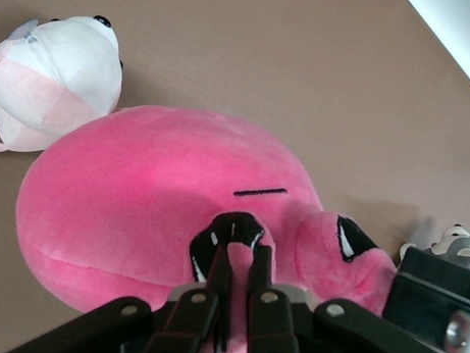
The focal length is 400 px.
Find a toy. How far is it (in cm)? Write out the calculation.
Pixel: (120, 201)
Edge pixels: (17, 207), (321, 210)
Span in the image = √((321 − 17)² + (210 − 207)²) = 304 px
True span ≈ 15.0 cm
Depth = focal length × true span ÷ span in the image = 400 × 15.0 ÷ 304 = 19.7 cm
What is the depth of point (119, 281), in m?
0.172
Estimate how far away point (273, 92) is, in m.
0.605
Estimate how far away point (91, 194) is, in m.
0.185
